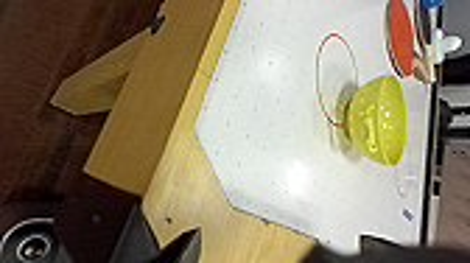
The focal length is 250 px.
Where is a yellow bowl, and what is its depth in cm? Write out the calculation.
Position in the image: (376, 124)
Opposite edges: (376, 79), (376, 160)
Span in the image = 160 - 79 = 81 px
True span ≈ 10.1 cm
Distance = focal length · true span / span in the image = 250 · 10.1 / 81 = 31.2 cm
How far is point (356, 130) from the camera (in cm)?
31.4
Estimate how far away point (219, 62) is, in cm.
20.6
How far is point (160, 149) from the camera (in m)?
0.160
